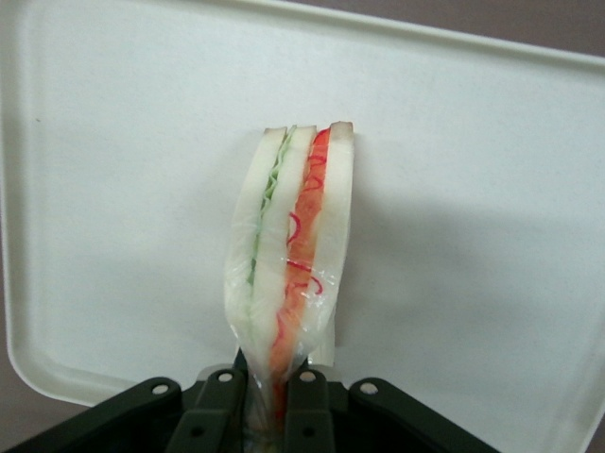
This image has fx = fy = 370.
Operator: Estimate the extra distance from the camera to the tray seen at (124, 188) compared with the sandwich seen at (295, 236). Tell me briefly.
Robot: 8.4 cm more distance.
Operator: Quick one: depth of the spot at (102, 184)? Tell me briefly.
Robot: 22.1 cm or so.
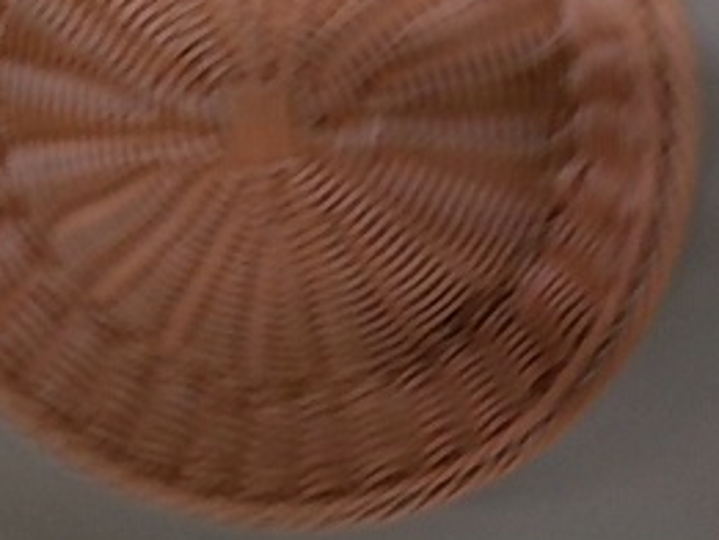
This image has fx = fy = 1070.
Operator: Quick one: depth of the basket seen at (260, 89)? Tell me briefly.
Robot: 39.2 cm or so.
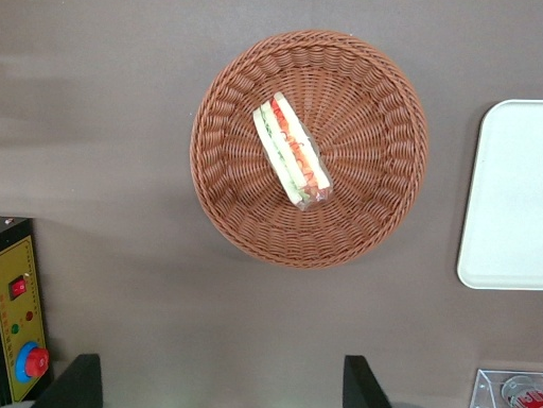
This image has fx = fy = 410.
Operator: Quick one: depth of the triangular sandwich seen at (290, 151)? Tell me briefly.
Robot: 47.5 cm or so.
